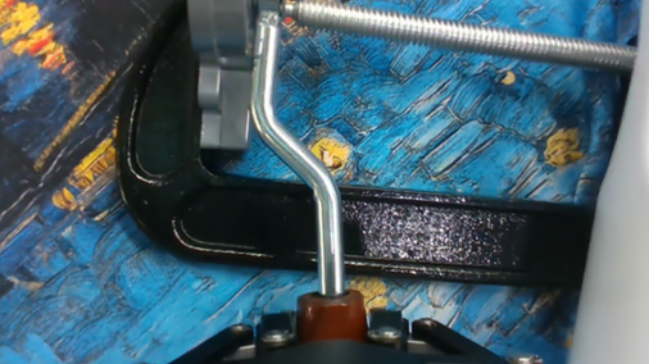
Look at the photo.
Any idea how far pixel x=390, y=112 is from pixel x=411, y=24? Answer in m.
Roughly 0.052 m.
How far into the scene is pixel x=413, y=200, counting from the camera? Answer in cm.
Roughly 29.1 cm.
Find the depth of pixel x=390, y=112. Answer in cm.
Roughly 31.0 cm.
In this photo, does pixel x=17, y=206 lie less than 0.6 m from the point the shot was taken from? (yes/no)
Yes.
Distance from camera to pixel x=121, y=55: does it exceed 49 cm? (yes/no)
No.
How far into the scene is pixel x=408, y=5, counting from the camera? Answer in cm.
Roughly 31.5 cm.
